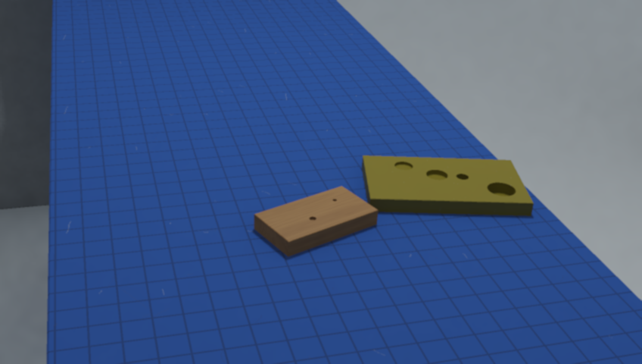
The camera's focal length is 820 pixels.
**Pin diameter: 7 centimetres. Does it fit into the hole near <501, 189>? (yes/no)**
no

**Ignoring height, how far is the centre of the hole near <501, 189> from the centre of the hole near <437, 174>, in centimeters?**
about 8 centimetres

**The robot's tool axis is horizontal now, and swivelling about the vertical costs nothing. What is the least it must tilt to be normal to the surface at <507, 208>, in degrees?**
about 0 deg

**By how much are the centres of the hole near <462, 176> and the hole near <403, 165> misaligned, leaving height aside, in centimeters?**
about 7 centimetres

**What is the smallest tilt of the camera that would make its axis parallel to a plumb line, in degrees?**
about 62 deg

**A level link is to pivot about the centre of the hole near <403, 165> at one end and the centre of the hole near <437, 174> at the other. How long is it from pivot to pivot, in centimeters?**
about 4 centimetres

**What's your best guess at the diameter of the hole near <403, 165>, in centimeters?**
about 2 centimetres

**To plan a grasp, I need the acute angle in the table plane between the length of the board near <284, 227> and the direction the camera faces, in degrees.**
about 51 deg

